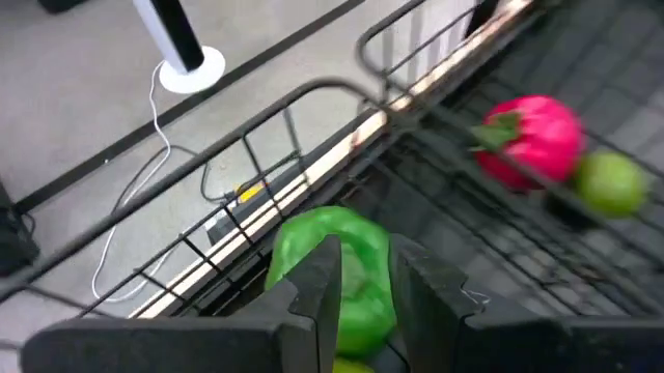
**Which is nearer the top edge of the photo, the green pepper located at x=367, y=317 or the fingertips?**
The fingertips.

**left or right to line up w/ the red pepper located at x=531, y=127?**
right

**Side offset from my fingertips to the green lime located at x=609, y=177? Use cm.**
17.8 right

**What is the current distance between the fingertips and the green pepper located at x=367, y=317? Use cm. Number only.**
7.1

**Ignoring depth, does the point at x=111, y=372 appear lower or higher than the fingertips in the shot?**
Lower.

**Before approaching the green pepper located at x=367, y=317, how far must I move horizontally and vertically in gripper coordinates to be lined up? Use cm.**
0.6 right, 6.0 down

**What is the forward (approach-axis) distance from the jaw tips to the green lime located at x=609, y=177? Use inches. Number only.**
4.8

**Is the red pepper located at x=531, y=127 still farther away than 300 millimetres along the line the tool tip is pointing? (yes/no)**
No.

